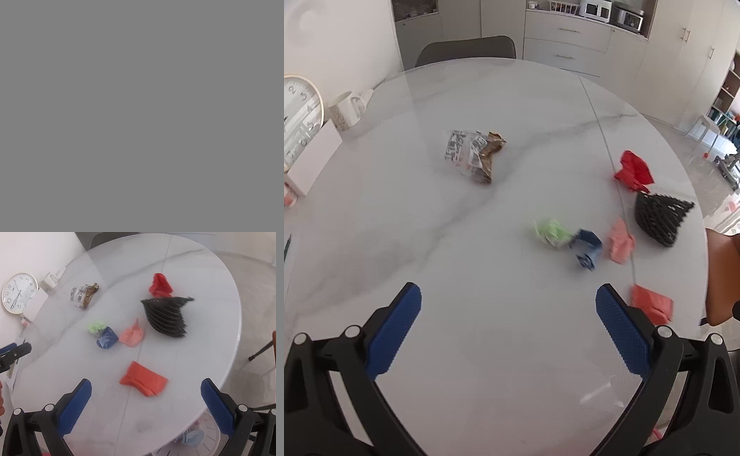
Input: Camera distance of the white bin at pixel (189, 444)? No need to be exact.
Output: 0.40 m.
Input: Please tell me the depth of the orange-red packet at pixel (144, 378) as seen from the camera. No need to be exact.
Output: 0.24 m.
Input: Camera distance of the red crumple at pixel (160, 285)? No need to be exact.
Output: 0.31 m.
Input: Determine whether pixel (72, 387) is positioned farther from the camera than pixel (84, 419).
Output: Yes.
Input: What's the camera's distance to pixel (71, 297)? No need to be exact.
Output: 0.42 m.
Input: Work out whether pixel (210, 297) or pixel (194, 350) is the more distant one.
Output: Pixel (210, 297).
